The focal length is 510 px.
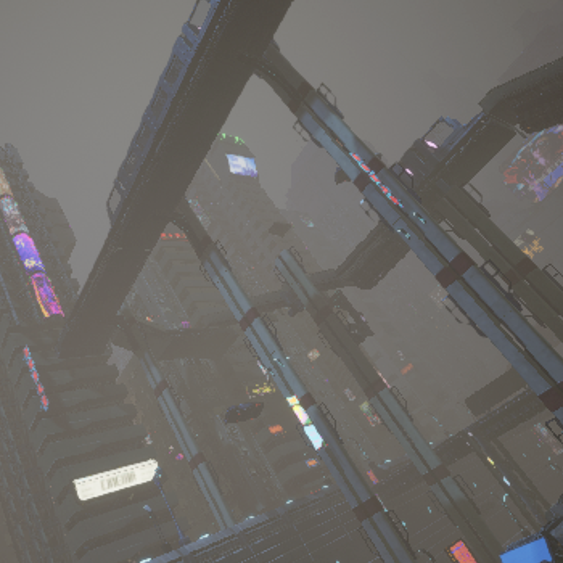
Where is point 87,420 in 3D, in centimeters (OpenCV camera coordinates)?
(-2214, 1589, 5451)

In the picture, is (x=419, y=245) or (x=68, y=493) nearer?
(x=419, y=245)

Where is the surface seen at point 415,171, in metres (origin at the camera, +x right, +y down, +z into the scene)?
(11.08, -9.11, 48.97)

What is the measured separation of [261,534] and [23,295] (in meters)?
39.3

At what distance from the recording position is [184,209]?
5113 centimetres

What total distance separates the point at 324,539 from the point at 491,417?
1919 cm

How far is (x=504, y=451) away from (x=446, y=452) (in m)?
5.00

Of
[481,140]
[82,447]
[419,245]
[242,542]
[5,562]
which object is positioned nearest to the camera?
[419,245]

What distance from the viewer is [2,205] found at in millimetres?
71269

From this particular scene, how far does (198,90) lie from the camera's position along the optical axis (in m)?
41.7

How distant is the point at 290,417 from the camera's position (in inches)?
2873

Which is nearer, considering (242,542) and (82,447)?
(242,542)

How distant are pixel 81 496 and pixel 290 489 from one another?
94.2 feet

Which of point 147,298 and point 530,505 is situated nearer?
point 530,505

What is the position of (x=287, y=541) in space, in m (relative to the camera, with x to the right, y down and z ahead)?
(0.47, 23.90, 45.25)

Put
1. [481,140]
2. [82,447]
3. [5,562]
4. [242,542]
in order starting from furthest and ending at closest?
1. [5,562]
2. [82,447]
3. [481,140]
4. [242,542]

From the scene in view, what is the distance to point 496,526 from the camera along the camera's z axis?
2607 inches

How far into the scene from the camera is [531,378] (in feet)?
101

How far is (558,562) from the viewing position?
961 inches

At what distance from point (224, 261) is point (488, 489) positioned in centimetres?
4946

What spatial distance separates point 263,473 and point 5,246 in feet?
145

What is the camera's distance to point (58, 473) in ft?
159

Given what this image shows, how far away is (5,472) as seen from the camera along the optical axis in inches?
2133
